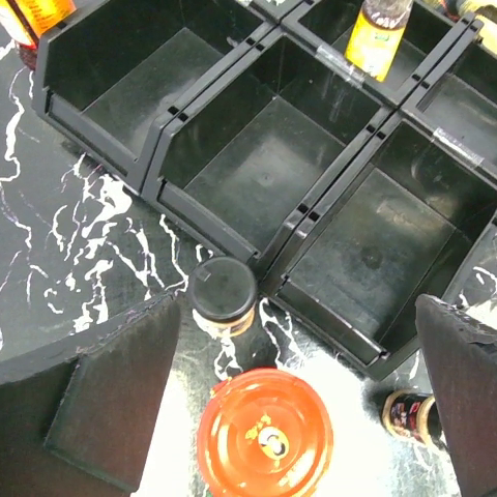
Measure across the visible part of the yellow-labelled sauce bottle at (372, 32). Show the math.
Actual size ≈ 3.7 cm
Edges: (355, 26), (399, 42)
Apparent size = √((399 - 355)² + (42 - 26)²) = 47 px
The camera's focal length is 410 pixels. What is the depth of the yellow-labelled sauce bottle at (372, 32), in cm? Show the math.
Distance from the camera = focal length × actual size / apparent size = 410 × 3.7 / 47 = 32.3 cm
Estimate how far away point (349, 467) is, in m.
0.316
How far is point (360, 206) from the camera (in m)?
0.379
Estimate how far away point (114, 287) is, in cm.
33.0
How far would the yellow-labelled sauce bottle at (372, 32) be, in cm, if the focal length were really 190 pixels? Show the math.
Distance from the camera = focal length × actual size / apparent size = 190 × 3.7 / 47 = 15.0 cm
